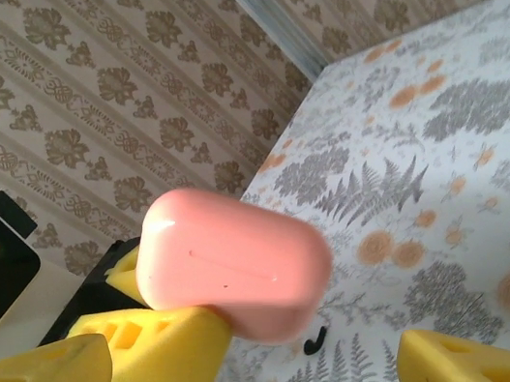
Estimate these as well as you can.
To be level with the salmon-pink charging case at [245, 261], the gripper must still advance 2.1 cm.
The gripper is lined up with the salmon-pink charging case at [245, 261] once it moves 0.2 cm to the left and 1.2 cm up.
